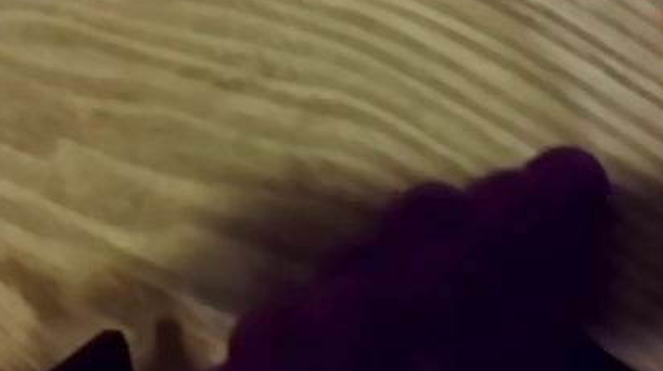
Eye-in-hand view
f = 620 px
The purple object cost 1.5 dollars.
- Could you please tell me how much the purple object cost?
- 1.5 dollars
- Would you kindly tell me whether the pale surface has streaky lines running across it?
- Yes, streaky lines run across the pale surface.
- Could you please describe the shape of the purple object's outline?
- Bumpy, with rounded lobes
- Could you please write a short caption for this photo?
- A blurry close-up of a dark purple, bumpy object against a streaked, wood-like surface.
- Judging from the image, how far is the point at (36,224) from the spot at pixel (186,63)? [centimeters] A rough figure will do. Write numbers in words.
- Seven centimetres.
